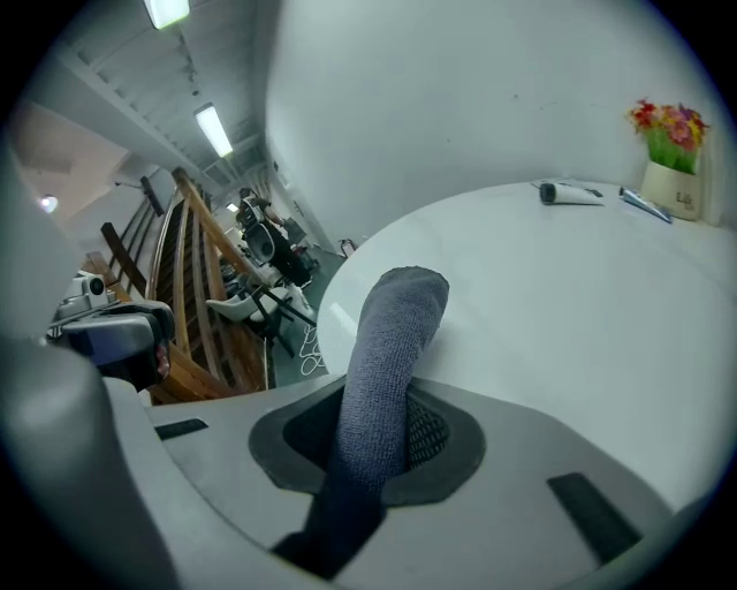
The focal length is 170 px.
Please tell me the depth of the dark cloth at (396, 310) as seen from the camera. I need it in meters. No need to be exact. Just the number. 0.09
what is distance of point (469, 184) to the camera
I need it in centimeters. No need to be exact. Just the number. 49
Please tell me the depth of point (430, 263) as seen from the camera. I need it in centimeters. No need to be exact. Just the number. 24
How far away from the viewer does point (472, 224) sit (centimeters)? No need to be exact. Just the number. 27
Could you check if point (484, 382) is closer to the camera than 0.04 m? no
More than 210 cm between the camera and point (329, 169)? no
